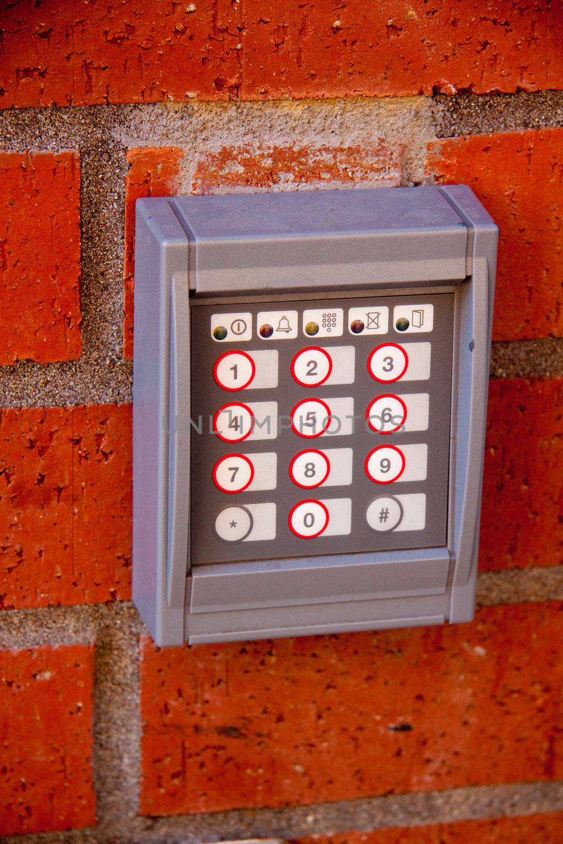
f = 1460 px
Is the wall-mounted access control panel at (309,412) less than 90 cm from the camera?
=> yes
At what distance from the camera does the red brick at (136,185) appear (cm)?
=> 43.2 cm
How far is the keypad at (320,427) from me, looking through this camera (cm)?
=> 42.3 cm
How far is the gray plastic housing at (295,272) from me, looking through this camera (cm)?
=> 40.1 cm
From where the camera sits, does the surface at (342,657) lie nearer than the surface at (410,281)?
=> no
